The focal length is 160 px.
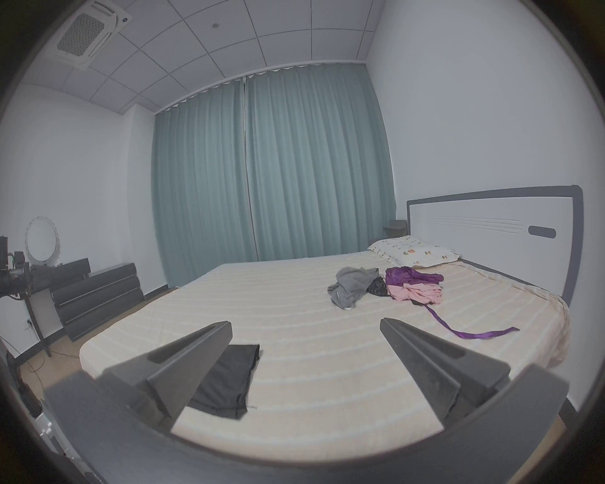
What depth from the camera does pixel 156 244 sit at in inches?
76.47

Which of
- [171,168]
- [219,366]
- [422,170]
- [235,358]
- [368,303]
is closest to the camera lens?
[219,366]

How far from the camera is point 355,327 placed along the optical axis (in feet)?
1.639

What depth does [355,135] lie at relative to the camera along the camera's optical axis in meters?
1.644

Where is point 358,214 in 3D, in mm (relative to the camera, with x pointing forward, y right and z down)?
(1801, 638, -321)

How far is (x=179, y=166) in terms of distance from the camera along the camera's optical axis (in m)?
1.797

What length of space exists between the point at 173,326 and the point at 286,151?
1867 mm

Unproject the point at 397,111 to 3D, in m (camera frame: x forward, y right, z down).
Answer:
(1.249, 0.974, -1.341)

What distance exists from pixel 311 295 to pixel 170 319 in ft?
2.256

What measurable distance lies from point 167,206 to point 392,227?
294.3 cm

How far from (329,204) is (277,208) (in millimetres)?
587

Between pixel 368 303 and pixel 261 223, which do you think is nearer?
pixel 368 303

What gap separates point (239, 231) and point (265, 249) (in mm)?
383

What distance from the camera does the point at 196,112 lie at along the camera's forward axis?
1672 millimetres

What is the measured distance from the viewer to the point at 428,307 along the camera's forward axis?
50.9cm

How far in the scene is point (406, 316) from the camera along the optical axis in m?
0.496

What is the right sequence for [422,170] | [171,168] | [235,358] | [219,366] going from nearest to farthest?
[219,366], [235,358], [422,170], [171,168]

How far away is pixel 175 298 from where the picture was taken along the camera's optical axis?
0.817 metres

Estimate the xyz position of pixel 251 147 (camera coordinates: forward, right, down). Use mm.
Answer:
(1727, -604, -1120)

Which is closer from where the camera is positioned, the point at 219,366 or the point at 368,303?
the point at 219,366

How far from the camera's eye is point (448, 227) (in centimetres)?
92.3

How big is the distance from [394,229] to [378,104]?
1583 mm

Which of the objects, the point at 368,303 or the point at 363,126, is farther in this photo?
the point at 363,126
